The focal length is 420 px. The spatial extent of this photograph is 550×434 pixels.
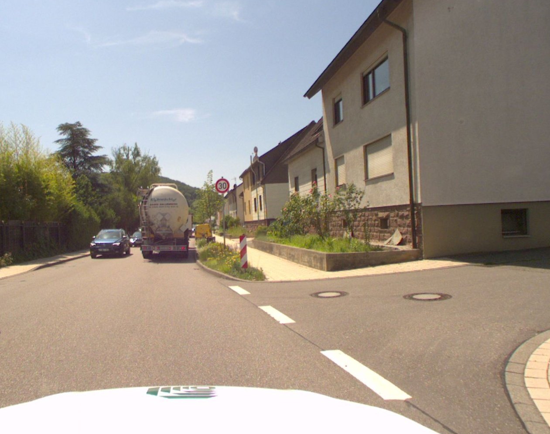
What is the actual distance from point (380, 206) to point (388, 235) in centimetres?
111

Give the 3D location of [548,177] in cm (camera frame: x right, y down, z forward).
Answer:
(730, -107, 1395)

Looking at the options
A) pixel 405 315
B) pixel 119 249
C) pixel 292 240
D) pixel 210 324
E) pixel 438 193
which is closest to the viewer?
pixel 210 324

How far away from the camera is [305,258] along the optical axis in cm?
1529

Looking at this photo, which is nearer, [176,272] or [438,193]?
[438,193]

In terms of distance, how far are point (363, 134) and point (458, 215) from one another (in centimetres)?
507

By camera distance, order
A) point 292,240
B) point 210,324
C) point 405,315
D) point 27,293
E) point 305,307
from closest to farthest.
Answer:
point 210,324 → point 405,315 → point 305,307 → point 27,293 → point 292,240

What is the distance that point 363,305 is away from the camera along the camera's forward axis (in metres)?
7.97

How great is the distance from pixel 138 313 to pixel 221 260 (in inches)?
358

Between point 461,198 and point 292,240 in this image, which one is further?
point 292,240

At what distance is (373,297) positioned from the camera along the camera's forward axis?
860 cm

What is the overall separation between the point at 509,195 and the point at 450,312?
782 cm

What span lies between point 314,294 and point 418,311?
2.41 meters

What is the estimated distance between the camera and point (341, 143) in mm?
19496

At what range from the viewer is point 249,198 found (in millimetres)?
49361

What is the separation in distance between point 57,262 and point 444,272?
15849mm

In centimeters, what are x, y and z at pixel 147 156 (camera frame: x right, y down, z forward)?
(-2069, -970, 6543)

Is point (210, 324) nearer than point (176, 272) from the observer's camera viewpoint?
Yes

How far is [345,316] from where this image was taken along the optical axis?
7.17 meters

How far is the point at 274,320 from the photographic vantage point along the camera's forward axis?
6.99 m

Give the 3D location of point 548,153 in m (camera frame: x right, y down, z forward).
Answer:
(7.28, -1.72, 13.95)

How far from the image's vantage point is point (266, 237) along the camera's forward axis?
2556 cm

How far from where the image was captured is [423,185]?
1336cm
